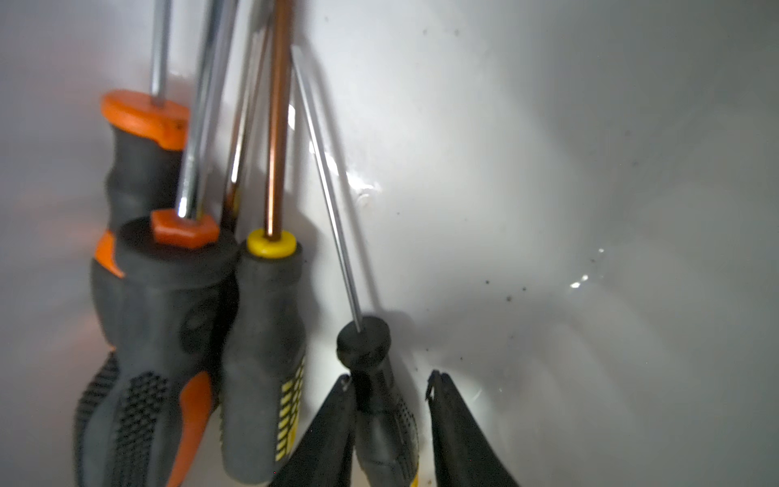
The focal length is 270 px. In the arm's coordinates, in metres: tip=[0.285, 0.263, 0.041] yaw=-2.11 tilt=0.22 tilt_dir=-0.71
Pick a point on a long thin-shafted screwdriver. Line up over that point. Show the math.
Long thin-shafted screwdriver: at (263, 359)
Spot straight below the gripper: (391, 369)
Offset right in the picture ≈ -0.040 m
Offset up in the picture ≈ 0.018 m
Picture right, in the arm's axes = (cos(yaw), sin(yaw)) = (cos(-2.11), sin(-2.11)) = (-0.513, -0.858)
Picture up, in the arm's axes = (-sin(yaw), cos(yaw)) = (0.858, -0.513)
Move = offset right × picture right + offset up × picture up = -0.040 × (-0.513, -0.858) + 0.018 × (0.858, -0.513) = (0.036, 0.025) m
Target = tip + move = (0.285, 0.263) + (0.036, 0.025) = (0.321, 0.288) m
Distance to move = √(0.036² + 0.025²) = 0.044 m
Lined up before the move (within 0.02 m)? 0.044 ≥ 0.02, so no
